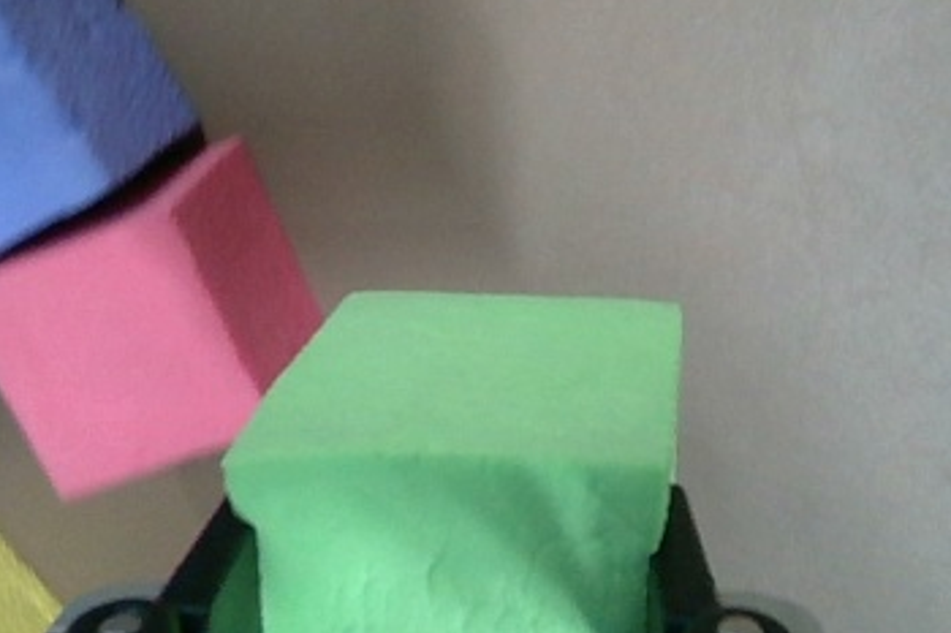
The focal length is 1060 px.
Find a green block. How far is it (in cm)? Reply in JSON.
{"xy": [452, 474], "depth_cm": 13.1}
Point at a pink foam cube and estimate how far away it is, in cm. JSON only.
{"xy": [131, 335], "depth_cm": 24.4}
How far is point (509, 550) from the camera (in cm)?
13.3
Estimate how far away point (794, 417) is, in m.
0.308
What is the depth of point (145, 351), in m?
0.245
